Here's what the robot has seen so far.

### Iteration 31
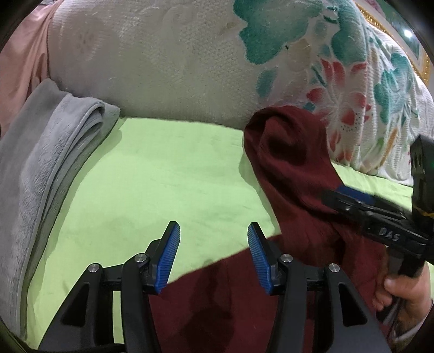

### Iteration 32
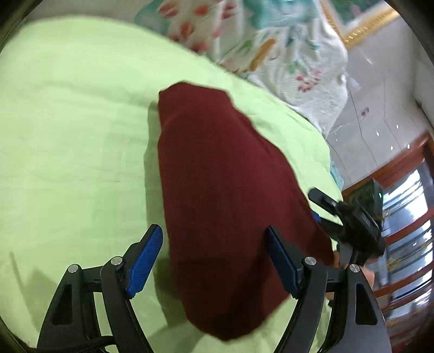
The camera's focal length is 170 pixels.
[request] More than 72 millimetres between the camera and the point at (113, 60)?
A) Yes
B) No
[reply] A) Yes
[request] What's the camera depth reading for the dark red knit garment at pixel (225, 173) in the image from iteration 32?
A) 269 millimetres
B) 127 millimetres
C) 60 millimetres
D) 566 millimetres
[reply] B) 127 millimetres
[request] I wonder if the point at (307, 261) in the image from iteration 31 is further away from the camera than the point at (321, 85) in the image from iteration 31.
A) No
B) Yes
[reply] A) No
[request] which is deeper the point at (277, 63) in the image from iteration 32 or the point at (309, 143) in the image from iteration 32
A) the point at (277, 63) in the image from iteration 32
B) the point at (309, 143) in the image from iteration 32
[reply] B) the point at (309, 143) in the image from iteration 32
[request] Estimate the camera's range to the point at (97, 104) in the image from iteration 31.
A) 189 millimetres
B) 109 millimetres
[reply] A) 189 millimetres
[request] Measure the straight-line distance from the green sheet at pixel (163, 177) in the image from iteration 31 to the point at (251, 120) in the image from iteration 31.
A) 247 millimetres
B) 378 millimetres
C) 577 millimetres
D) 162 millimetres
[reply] D) 162 millimetres
